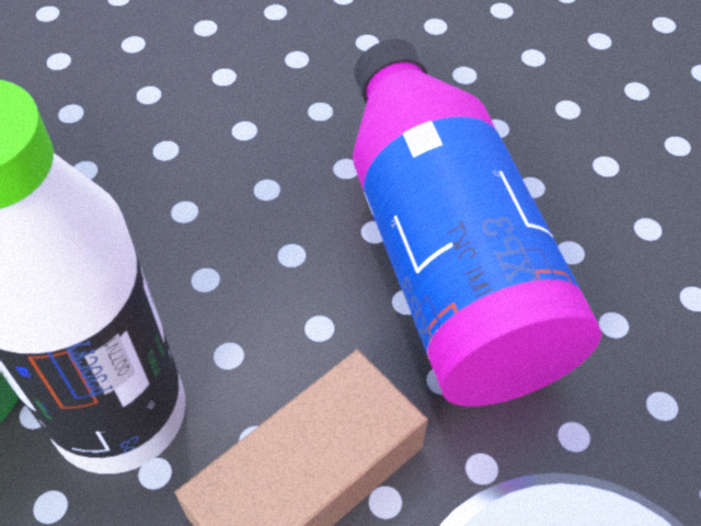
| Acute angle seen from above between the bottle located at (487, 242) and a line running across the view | 73 deg |
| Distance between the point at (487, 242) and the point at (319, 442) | 0.088 m |
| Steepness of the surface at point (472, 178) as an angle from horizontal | 4 deg |
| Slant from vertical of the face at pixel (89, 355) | 0 deg |
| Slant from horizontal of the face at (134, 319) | 90 deg |
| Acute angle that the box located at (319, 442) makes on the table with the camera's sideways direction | 41 deg |
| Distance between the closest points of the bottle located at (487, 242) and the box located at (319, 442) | 0.011 m |
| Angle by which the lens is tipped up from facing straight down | 34 deg |
